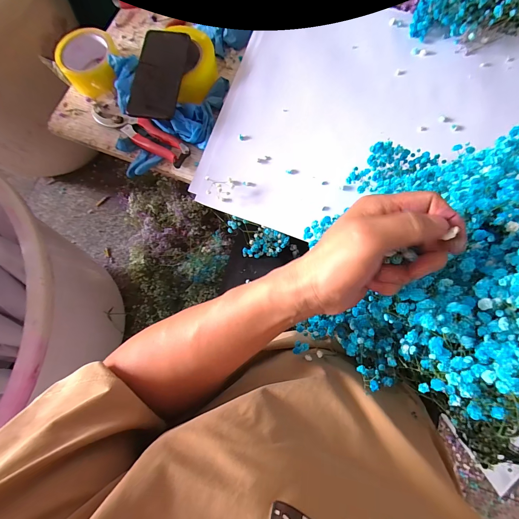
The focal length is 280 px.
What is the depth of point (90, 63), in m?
0.482
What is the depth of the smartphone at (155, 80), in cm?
46.1
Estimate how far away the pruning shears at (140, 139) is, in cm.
48.4
